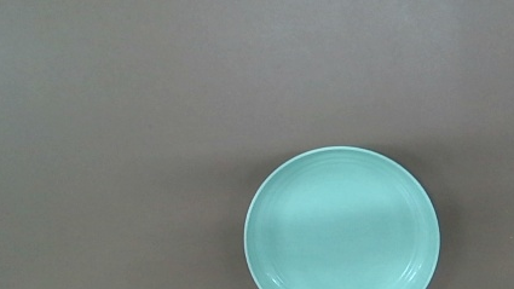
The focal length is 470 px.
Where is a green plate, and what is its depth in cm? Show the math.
Position in the image: (341, 235)
Edge pixels: (244, 239), (438, 239)
Size in the image = 438 - 244 = 194 px
True size ≈ 19.5 cm
Distance = focal length · true size / size in the image = 470 · 19.5 / 194 = 47.2 cm
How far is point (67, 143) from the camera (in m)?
0.497
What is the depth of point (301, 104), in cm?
48.1
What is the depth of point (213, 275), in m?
0.510
